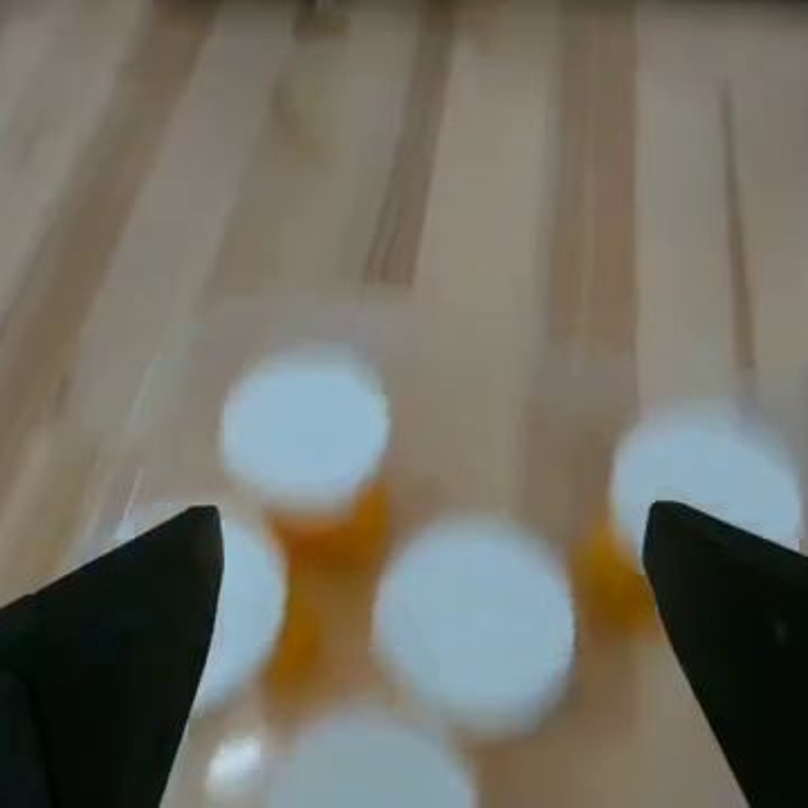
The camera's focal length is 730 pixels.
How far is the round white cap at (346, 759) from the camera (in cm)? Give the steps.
True span ≈ 3.7 cm
Endpoints: (283, 759), (458, 759)
Span in the image = 458 - 283 = 175 px
Distance from the camera = focal length × true span / span in the image = 730 × 3.7 / 175 = 15.4 cm
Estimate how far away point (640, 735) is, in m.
0.21
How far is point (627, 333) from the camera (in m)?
0.28
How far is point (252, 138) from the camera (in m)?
0.35
